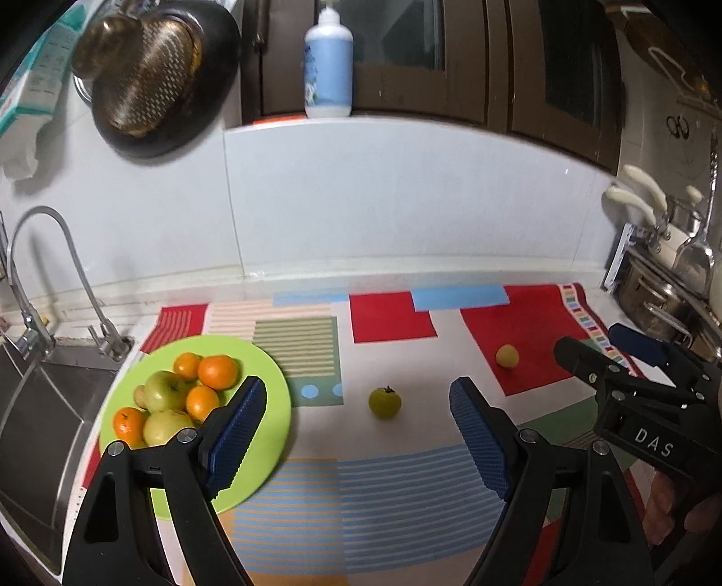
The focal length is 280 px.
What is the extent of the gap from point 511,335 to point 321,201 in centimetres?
30.9

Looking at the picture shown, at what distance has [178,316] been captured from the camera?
1.144ft

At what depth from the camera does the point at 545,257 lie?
417 millimetres

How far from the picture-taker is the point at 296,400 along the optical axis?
0.261 m

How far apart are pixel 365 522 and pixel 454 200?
38.3 cm

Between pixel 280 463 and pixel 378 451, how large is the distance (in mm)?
86

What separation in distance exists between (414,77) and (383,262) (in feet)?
0.949

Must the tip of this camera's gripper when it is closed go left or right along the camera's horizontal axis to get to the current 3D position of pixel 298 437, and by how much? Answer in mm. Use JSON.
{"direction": "left", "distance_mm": 53}

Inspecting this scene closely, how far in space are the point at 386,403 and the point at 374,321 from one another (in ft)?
0.457

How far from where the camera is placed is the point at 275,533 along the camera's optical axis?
0.497 feet

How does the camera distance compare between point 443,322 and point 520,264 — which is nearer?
point 443,322

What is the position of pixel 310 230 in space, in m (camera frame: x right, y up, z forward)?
(-0.063, 0.101, 0.354)

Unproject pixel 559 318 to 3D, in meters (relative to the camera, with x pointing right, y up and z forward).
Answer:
(0.328, -0.020, 0.363)

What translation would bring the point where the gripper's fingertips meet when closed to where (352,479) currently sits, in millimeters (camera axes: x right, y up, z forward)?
(-4, -107, 65)

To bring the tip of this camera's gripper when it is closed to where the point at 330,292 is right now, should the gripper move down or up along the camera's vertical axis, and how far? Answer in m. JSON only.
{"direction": "up", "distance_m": 0.054}

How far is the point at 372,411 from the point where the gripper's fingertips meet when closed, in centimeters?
14.0

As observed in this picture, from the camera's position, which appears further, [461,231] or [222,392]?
[461,231]

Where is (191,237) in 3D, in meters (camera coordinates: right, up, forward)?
(-0.234, 0.097, 0.332)

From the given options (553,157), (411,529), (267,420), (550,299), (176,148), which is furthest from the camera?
(550,299)

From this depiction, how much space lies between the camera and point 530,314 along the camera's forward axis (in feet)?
1.195

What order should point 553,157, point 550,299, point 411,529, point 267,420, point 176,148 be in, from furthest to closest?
point 550,299, point 553,157, point 176,148, point 267,420, point 411,529

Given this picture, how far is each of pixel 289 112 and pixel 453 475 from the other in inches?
18.42

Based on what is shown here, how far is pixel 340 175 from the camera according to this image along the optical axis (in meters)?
0.315

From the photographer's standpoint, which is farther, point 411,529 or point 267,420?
point 267,420

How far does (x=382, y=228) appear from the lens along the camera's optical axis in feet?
1.191

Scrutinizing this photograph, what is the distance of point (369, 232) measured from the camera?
14.36 inches

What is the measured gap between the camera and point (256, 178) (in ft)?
0.992
